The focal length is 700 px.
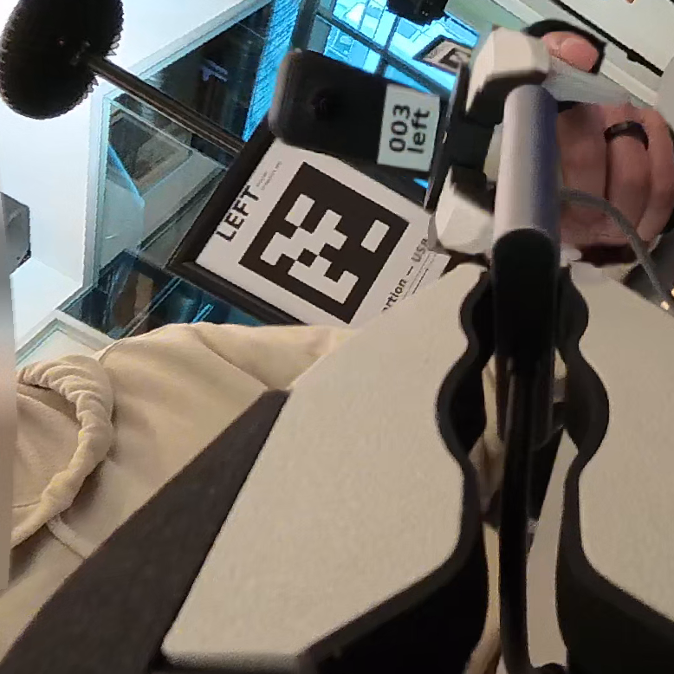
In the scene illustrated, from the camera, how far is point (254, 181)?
90.9 centimetres

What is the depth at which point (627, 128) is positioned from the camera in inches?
11.33

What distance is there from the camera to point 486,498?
0.42 m

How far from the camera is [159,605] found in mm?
74

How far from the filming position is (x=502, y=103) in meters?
0.26

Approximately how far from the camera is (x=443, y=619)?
0.07m

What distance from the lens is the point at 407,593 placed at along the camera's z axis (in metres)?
0.07

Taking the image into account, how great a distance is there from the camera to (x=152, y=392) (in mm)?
546

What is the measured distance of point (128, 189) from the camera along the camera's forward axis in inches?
174.35
